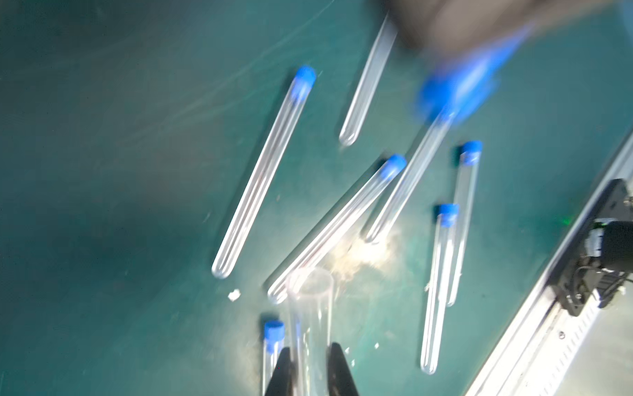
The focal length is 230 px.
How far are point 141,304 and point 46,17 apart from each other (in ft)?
0.57

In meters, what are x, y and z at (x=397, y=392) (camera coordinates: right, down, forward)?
(0.080, 0.180, 0.225)

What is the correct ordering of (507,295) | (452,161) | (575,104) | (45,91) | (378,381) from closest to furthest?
(45,91) → (378,381) → (452,161) → (507,295) → (575,104)

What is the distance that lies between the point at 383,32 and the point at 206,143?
0.18 metres

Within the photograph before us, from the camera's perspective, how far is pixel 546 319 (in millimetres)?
301

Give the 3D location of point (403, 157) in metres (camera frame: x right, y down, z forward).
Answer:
(0.083, -0.036, 0.227)

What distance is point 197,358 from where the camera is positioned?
0.16m

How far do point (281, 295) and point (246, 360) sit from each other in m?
0.05

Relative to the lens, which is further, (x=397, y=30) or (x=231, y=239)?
(x=397, y=30)

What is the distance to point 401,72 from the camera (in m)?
0.23

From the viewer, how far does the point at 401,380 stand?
22.7cm

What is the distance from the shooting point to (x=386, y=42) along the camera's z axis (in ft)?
0.72

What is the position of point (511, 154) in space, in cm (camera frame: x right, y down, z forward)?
(22.6, -4.7, 28.0)

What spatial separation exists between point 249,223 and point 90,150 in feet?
0.35

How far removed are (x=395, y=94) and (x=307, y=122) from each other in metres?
0.09

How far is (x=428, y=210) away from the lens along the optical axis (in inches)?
9.38

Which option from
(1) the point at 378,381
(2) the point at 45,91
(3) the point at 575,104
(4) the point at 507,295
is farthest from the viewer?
(3) the point at 575,104

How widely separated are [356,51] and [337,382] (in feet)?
0.74

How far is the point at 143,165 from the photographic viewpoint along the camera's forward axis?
0.15 metres

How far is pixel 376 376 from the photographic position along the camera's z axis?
0.710ft

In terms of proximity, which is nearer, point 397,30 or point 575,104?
point 397,30

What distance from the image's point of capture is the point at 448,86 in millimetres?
245

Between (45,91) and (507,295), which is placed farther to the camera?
(507,295)
